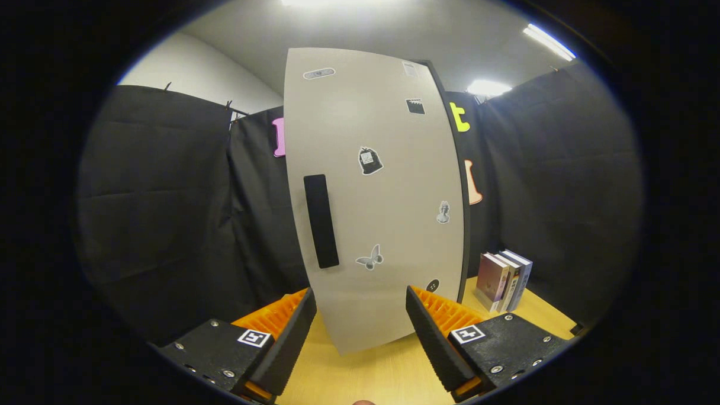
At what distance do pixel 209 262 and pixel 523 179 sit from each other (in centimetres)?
168.7

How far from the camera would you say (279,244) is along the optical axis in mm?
945

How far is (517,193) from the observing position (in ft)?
2.630

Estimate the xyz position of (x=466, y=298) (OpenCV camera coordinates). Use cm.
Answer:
(44.2, 45.5, 62.4)

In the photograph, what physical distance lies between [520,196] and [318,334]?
1201 millimetres

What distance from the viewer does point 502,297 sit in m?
0.438

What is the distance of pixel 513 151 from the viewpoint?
31.44 inches

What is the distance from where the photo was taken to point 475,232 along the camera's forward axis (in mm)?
923

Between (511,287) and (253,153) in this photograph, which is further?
(253,153)

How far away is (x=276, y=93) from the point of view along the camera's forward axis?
2.397 m

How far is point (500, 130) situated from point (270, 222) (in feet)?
4.806

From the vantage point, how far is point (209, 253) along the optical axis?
71.9 cm

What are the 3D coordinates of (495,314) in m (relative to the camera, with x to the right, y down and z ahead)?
(0.483, 0.449, 0.445)

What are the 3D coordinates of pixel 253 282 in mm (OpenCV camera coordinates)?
(-596, 504, 881)

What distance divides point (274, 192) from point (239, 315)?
0.831 meters

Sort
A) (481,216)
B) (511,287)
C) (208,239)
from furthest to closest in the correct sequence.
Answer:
(481,216), (208,239), (511,287)

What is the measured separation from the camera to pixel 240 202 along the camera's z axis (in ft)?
3.117

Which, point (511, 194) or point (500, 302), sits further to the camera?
point (511, 194)

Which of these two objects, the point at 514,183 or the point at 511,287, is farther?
the point at 514,183

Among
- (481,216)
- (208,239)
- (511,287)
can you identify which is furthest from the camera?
(481,216)

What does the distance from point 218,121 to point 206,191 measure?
0.583 metres

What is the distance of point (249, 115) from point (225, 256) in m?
1.087

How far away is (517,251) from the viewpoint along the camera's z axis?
2.531ft
